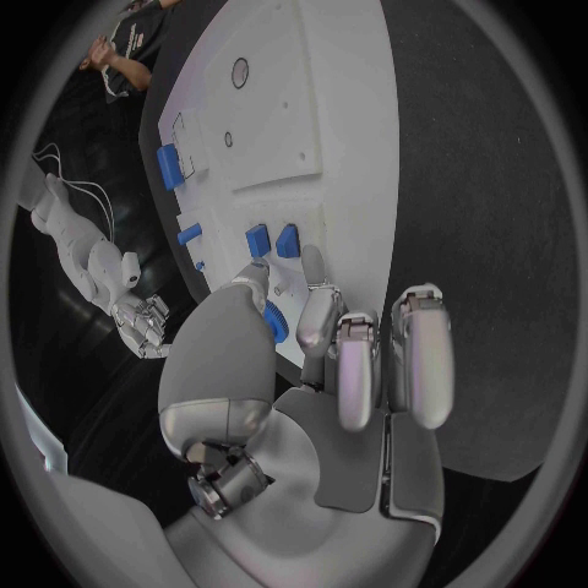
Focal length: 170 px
> Estimate depth: the spot at pixel (199, 278). Answer in millimetres.
~376 mm
> Give me the difference in range between the spot at pixel (237, 125) and the spot at pixel (399, 175), the first being farther. Answer in millimetres.
~34 mm
> depth of the spot at pixel (221, 257)
Answer in millimetres.
~232 mm
> Check the photo: how much farther is the spot at pixel (243, 142) than the spot at pixel (387, 158)? Answer in millimetres.
~40 mm
> How far does the camera sit from the spot at pixel (382, 298)? Answer in millimetres.
~116 mm
